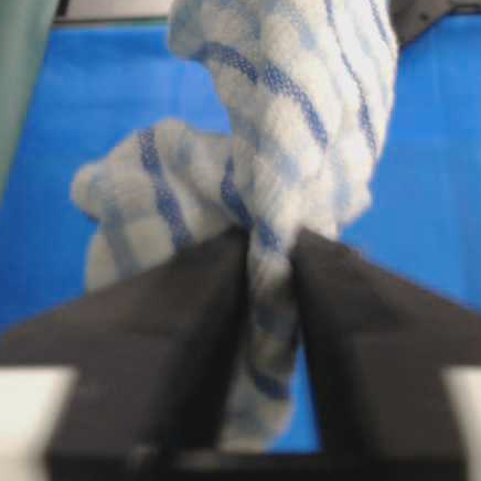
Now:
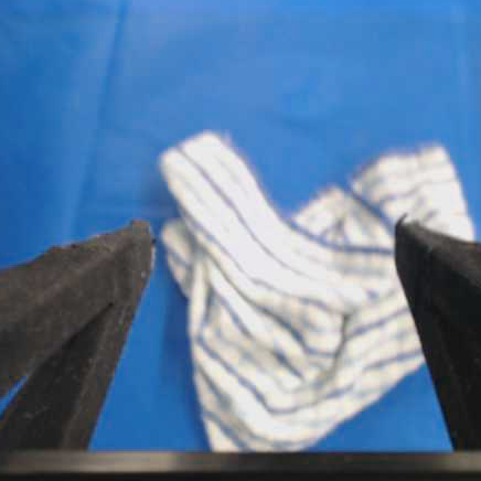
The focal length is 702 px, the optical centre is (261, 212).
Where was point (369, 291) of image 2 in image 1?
hidden
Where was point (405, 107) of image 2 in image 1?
[400, 237]
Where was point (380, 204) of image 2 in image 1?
hidden
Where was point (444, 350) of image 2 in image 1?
on the gripper
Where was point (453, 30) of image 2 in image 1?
[438, 171]
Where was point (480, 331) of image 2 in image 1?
on the gripper
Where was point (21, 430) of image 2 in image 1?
on the gripper
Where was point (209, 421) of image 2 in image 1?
out of view
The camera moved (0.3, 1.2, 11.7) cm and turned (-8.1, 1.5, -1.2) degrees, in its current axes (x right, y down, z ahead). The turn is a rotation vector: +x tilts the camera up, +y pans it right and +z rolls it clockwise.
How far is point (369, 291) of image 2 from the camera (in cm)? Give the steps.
Match in image 1: hidden, so can't triangulate
Estimated depth ≈ 39.0 cm
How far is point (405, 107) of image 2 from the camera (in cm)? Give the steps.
Match in image 1: (400, 237)
Lens distortion: small
Without the rotation = (400, 237) rotated by (8.1, -1.5, 1.2) degrees = (382, 140)
Disparity in y = 140 - 107 = 33 px
Pixels from centre = 140 - 212 = -72 px
Depth = (focal length · move down - pixels from centre · move ahead) / disparity = (702 · 1.2 - (-72) · 11.7) / 33 = (842.4 - (-842.4)) / 33 = 1684.8 / 33 = 51.1 cm
